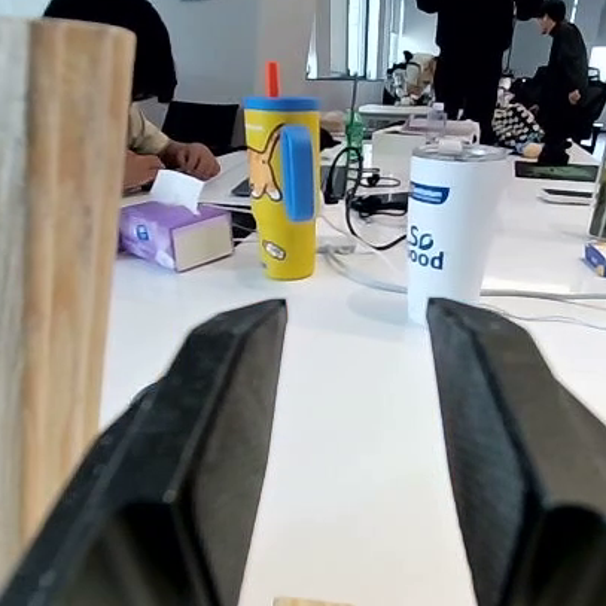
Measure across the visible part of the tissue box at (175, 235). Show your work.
Real size ≈ 8.5 cm
Edges: (173, 268), (178, 205)
Size in the image = √((178 − 173)² + (268 − 205)²) = 63 px
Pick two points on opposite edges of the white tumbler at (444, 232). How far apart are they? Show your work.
Real size ≈ 7.4 cm
Edges: (408, 230), (491, 235)
Size in the image = √((491 − 408)² + (235 − 230)²) = 83 px
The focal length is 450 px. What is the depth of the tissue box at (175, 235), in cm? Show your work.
Distance = focal length × real size / size in the image = 450 × 8.5 / 63 = 60.7 cm
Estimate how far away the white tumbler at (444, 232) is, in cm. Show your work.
Distance = focal length × real size / size in the image = 450 × 7.4 / 83 = 40.1 cm
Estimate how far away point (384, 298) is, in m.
0.517
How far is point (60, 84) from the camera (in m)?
0.097
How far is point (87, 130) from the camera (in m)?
0.107
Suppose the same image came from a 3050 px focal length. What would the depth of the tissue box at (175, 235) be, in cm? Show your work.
Distance = focal length × real size / size in the image = 3050 × 8.5 / 63 = 411.5 cm
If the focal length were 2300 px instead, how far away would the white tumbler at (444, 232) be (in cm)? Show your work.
Distance = focal length × real size / size in the image = 2300 × 7.4 / 83 = 205.1 cm
